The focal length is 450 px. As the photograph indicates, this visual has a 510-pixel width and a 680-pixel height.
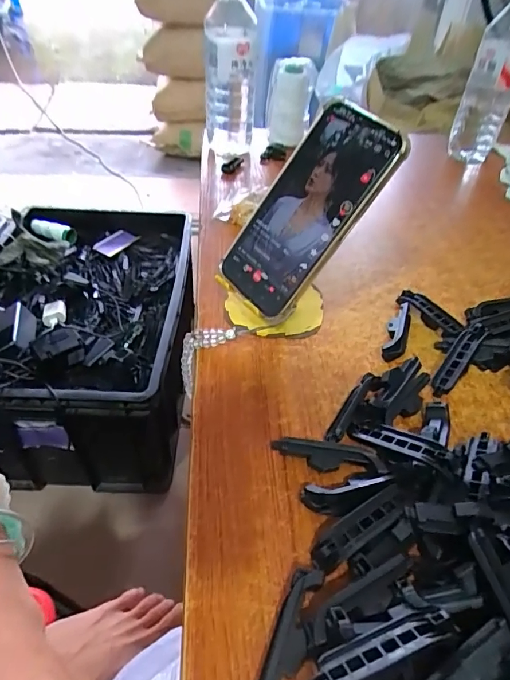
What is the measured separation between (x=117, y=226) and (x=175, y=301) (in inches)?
15.46

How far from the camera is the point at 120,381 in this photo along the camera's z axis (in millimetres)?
769

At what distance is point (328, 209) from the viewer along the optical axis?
1.132 feet

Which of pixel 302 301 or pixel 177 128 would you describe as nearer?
pixel 302 301

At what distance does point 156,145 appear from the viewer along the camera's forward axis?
2130 mm

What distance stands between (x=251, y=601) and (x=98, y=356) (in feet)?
2.048

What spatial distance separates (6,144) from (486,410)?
8.416ft

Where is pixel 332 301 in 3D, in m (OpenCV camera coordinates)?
(0.076, -0.037, 0.440)

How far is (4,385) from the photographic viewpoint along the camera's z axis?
2.303 feet

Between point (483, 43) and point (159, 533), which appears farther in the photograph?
point (159, 533)

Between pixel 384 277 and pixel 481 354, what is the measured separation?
139 mm

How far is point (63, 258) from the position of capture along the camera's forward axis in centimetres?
104.0

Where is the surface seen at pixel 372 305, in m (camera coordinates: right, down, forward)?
(0.115, -0.034, 0.442)

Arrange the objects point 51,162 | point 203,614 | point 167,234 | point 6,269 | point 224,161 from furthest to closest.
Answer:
point 51,162 → point 167,234 → point 6,269 → point 224,161 → point 203,614

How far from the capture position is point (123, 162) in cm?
203.7

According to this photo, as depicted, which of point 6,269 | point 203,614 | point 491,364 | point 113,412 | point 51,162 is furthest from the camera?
point 51,162

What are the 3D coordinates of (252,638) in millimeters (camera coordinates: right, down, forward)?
(-1, 154, 233)

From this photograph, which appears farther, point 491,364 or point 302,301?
point 302,301

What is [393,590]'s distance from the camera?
0.238 metres

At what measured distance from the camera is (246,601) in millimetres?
245

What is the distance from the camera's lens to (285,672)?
215 millimetres

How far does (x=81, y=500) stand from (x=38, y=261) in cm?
50.8

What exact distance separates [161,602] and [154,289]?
665 mm
